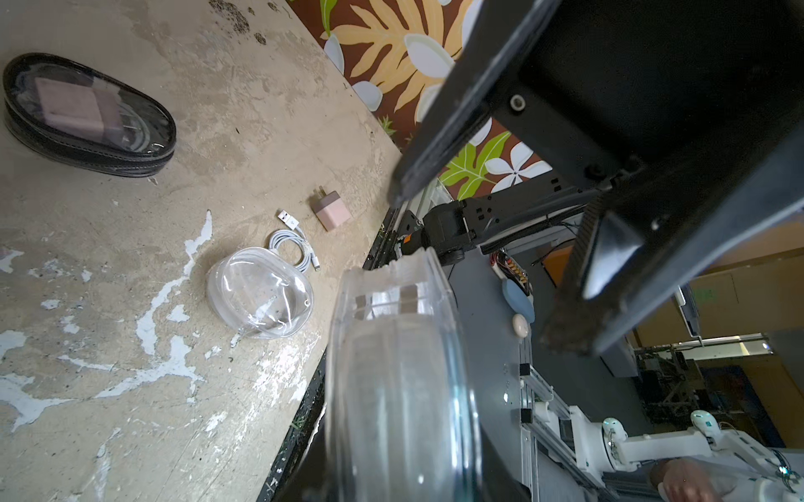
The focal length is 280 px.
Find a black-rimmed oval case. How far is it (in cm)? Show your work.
Pixel: (79, 117)
Endpoints: (68, 163), (103, 74)
Apparent size = √((103 − 68)² + (163 − 74)²) = 96 px
Physical size ≈ 8.2 cm
Depth = focal length × physical size ÷ apparent size = 280 × 8.2 ÷ 96 = 23.9 cm
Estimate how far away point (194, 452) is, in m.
0.241
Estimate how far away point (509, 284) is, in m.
0.798
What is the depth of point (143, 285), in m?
0.252
